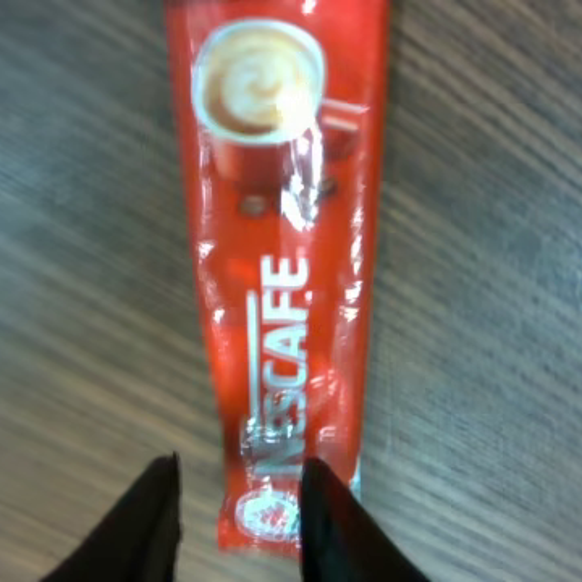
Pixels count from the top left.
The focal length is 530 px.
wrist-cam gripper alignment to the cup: Right by 0.6 centimetres and up by 6.1 centimetres.
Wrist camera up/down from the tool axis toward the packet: Up.
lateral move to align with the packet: Right by 0.5 centimetres.
